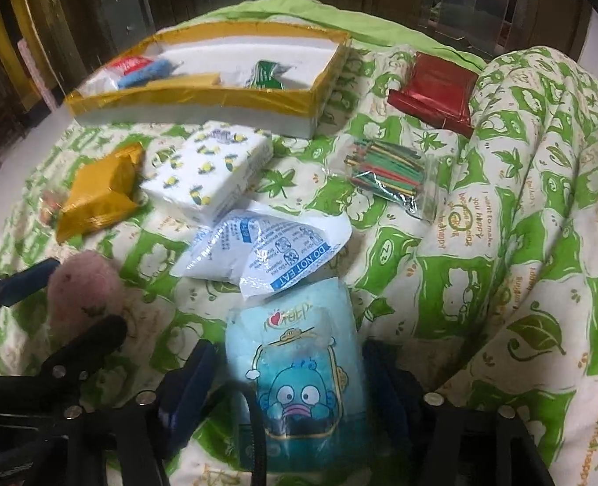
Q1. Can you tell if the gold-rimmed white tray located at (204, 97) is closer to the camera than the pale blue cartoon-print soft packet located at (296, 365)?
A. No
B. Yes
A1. A. No

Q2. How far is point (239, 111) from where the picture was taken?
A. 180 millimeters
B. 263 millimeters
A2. A. 180 millimeters

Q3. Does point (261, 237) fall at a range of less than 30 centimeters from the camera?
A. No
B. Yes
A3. B. Yes

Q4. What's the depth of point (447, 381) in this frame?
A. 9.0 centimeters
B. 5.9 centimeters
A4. A. 9.0 centimeters

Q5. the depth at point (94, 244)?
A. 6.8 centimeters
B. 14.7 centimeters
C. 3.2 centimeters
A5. B. 14.7 centimeters

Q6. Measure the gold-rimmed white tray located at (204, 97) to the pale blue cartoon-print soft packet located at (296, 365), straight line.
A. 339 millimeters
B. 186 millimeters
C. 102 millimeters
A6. B. 186 millimeters

